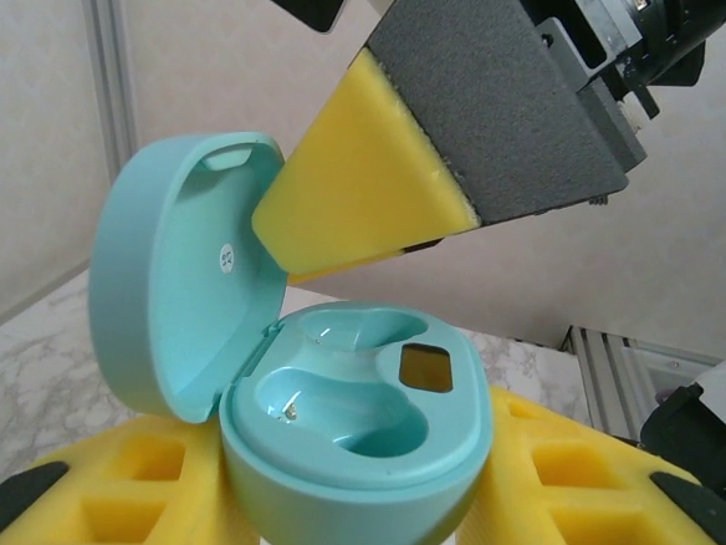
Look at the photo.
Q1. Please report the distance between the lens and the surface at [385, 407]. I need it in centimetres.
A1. Approximately 7.2 cm.

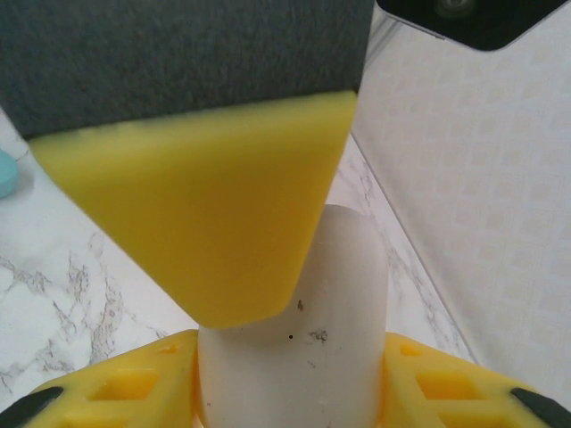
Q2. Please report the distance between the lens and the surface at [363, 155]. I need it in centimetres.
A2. Approximately 74.1 cm.

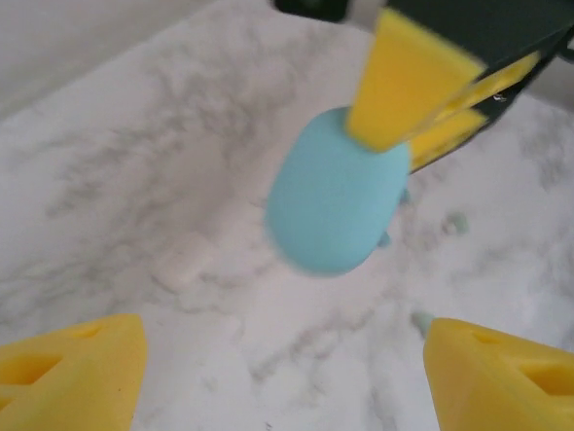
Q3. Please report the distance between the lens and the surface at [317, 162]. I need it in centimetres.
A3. Approximately 12.5 cm.

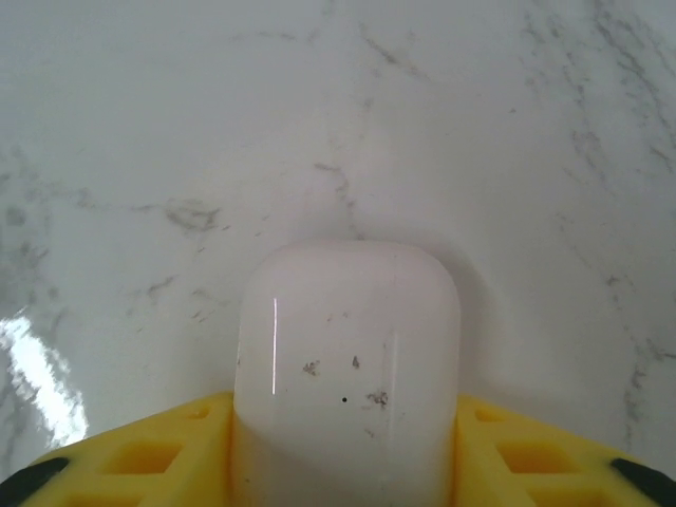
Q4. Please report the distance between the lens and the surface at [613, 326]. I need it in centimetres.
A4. Approximately 10.4 cm.

